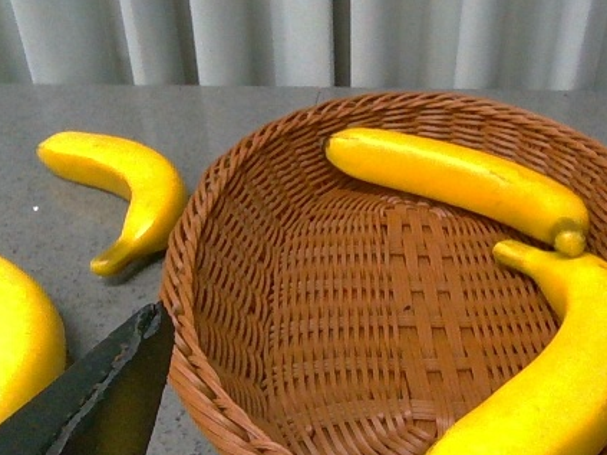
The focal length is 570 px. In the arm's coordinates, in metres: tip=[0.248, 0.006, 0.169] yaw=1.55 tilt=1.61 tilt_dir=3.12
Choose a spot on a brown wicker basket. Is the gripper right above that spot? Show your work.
Brown wicker basket: at (346, 310)
Where the gripper would land: below the image
Error right in the image ~ -0.007 m
Error up in the image ~ 0.166 m
Image right, in the arm's axes = (cos(yaw), sin(yaw)) = (cos(1.55), sin(1.55)) = (0.021, 1.000)
Image up, in the arm's axes = (-sin(yaw), cos(yaw)) = (-1.000, 0.021)
Move = error right * image right + error up * image up = -0.007 * (0.021, 1.000) + 0.166 * (-1.000, 0.021) = (-0.166, -0.004) m
New position = tip + move = (0.248, 0.006) + (-0.166, -0.004) = (0.082, 0.002) m
Length of the move = sqrt((-0.166)**2 + (-0.004)**2) = 0.166 m
Lined up (within 0.02 m)? 0.166 >= 0.02, so no
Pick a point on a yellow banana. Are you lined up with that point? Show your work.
Yellow banana: at (477, 181)
Where the gripper would land: below the image
Error right in the image ~ 0.077 m
Error up in the image ~ 0.248 m
Image right, in the arm's axes = (cos(yaw), sin(yaw)) = (cos(1.55), sin(1.55)) = (0.021, 1.000)
Image up, in the arm's axes = (-sin(yaw), cos(yaw)) = (-1.000, 0.021)
Move = error right * image right + error up * image up = 0.077 * (0.021, 1.000) + 0.248 * (-1.000, 0.021) = (-0.246, 0.082) m
New position = tip + move = (0.248, 0.006) + (-0.246, 0.082) = (0.002, 0.088) m
Length of the move = sqrt((-0.246)**2 + 0.082**2) = 0.259 m
Lined up (within 0.02 m)? 0.259 >= 0.02, so no
